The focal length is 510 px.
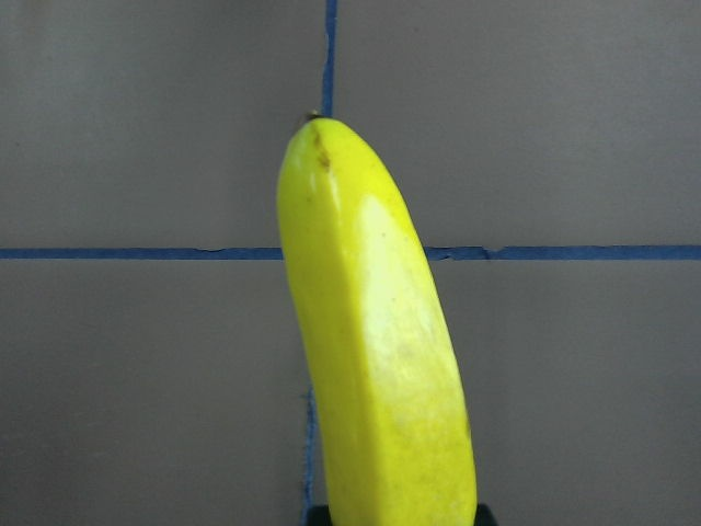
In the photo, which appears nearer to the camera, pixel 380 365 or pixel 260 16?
pixel 380 365

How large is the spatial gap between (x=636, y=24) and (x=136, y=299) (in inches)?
17.80

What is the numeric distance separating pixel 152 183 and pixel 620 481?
1.409ft

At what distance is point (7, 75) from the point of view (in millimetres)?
526

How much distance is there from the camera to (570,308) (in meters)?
0.349

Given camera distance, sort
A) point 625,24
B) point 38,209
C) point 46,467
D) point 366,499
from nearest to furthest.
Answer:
point 366,499
point 625,24
point 46,467
point 38,209

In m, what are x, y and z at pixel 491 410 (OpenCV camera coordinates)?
(0.096, 0.103, 0.350)

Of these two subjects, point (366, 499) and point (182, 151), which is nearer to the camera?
point (366, 499)

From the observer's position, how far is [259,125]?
1.434 feet

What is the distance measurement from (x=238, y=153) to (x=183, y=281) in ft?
0.389

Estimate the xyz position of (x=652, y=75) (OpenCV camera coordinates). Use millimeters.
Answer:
(216, -134, 363)

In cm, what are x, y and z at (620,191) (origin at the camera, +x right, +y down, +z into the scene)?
(18.8, -4.9, 35.4)

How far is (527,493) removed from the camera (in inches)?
13.19

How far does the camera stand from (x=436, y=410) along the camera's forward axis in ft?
0.401

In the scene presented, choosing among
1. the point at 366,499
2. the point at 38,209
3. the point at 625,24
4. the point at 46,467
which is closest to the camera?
the point at 366,499

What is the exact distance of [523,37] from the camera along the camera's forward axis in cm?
39.2

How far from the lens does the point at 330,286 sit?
0.414 ft

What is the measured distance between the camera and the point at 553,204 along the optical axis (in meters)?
0.364

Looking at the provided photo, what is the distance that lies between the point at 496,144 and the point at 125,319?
339 mm

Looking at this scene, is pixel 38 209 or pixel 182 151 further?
pixel 38 209

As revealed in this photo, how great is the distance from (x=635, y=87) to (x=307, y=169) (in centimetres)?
33.3

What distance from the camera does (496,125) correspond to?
0.385 meters

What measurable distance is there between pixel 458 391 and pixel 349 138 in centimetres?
7.3
